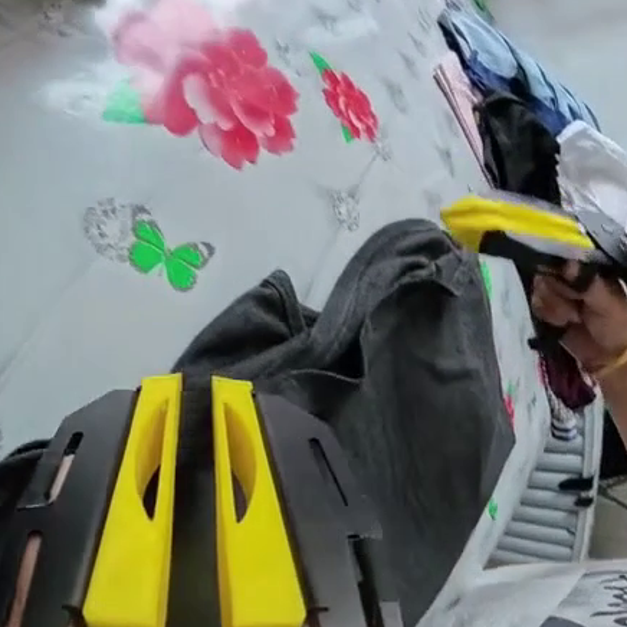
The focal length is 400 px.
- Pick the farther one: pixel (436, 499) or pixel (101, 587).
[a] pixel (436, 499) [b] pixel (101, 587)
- a
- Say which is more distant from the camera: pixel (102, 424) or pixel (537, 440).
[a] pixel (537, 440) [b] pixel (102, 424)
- a
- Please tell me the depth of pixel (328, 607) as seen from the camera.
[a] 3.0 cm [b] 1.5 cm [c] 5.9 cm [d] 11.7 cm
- c
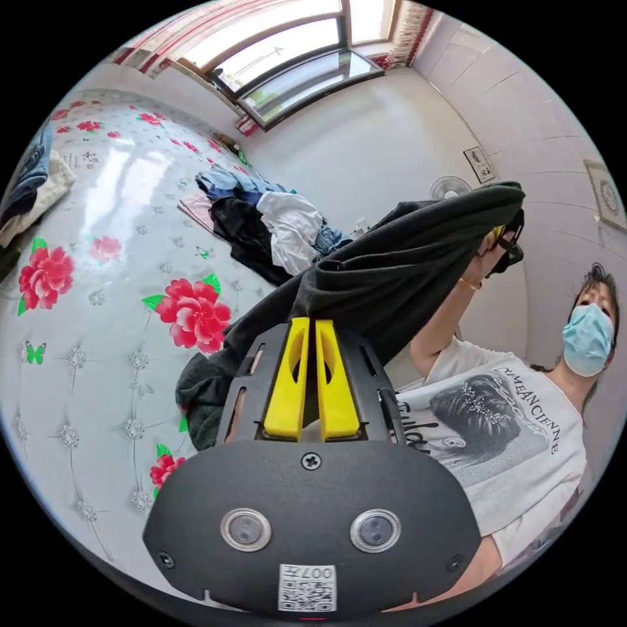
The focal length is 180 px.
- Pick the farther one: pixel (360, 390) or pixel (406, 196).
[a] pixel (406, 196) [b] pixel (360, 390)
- a
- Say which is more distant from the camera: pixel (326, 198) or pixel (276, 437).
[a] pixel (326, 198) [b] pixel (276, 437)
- a
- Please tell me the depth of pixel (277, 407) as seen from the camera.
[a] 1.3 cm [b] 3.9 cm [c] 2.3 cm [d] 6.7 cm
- d
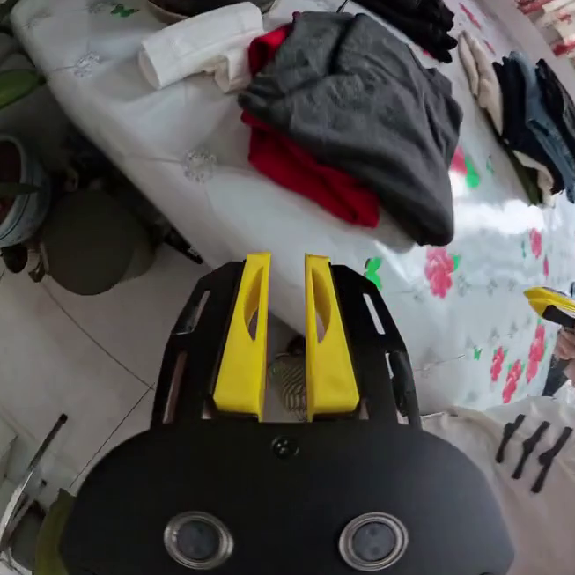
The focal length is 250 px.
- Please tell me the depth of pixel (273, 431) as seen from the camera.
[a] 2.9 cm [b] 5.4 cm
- b
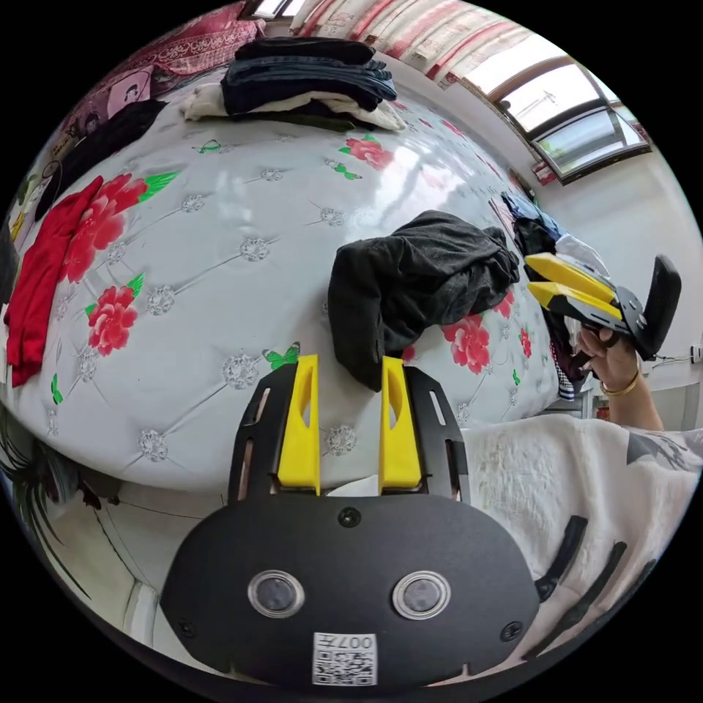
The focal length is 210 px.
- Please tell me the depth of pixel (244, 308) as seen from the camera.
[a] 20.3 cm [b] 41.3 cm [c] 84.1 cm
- a
